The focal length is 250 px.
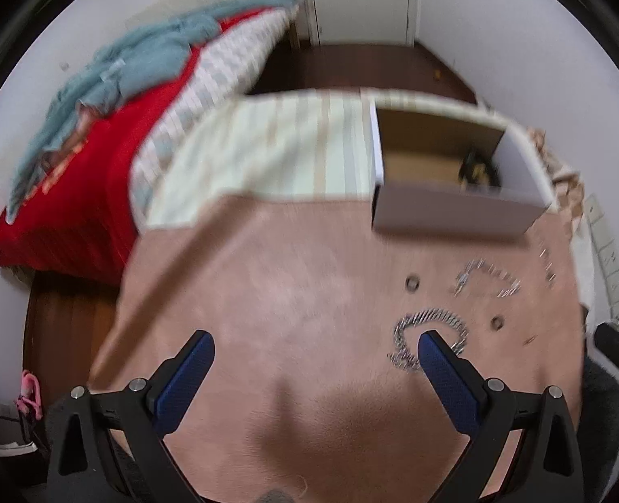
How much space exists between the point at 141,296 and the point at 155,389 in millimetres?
185

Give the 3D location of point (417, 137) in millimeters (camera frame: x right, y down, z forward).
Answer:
(126, -135, 251)

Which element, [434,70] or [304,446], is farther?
[434,70]

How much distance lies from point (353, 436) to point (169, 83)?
0.704m

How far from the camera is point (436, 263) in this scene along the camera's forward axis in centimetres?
21.2

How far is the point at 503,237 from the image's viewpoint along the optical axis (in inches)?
8.30

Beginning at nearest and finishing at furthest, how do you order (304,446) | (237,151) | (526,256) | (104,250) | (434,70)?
1. (304,446)
2. (526,256)
3. (237,151)
4. (104,250)
5. (434,70)

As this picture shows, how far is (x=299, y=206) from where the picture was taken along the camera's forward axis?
0.845 feet

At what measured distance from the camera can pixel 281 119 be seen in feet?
1.063

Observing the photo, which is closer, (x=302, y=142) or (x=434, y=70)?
(x=302, y=142)

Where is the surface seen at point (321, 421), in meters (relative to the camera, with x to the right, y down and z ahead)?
(0.009, 0.136, 0.165)

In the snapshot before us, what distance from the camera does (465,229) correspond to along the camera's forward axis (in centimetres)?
21.1

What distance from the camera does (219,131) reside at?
33.8cm

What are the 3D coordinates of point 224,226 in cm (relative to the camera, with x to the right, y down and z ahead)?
(-8.6, -2.6, 24.2)

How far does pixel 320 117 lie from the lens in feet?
1.025

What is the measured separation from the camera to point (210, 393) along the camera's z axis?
18.2cm

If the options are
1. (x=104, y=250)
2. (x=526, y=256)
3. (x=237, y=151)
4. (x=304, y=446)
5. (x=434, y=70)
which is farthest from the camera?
(x=434, y=70)

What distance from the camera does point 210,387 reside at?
0.185 meters

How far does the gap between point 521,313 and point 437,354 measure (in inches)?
7.26

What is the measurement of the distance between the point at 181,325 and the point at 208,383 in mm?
63

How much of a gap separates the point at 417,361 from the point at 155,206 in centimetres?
35.2

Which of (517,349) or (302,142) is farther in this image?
(302,142)

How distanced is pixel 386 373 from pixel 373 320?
0.046 metres
